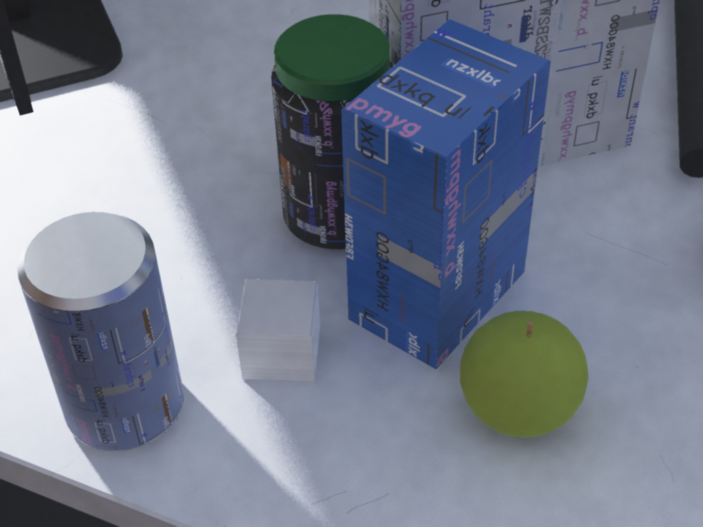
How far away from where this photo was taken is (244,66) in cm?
86.8

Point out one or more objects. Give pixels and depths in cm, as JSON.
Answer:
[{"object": "block", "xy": [278, 330], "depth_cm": 64.0}, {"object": "jar", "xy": [312, 116], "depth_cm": 65.5}]

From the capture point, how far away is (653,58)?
0.864 metres

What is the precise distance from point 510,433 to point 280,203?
23.6 cm

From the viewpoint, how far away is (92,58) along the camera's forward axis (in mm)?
861

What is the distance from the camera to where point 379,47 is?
66.0 cm

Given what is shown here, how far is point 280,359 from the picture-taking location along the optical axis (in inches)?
25.68

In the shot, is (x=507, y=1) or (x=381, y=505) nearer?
(x=381, y=505)

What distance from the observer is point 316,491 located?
0.617 meters

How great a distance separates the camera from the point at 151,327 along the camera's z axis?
583mm

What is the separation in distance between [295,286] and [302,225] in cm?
7.2

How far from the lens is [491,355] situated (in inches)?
23.81

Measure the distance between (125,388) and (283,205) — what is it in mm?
187

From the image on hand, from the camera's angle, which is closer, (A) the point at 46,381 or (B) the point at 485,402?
(B) the point at 485,402

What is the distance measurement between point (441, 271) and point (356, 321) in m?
0.098

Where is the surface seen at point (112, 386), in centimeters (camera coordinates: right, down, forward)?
(-11.9, 6.1, 59.2)

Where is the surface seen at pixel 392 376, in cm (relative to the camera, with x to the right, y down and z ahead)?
(2.3, 6.4, 66.8)

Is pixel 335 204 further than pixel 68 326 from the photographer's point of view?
Yes
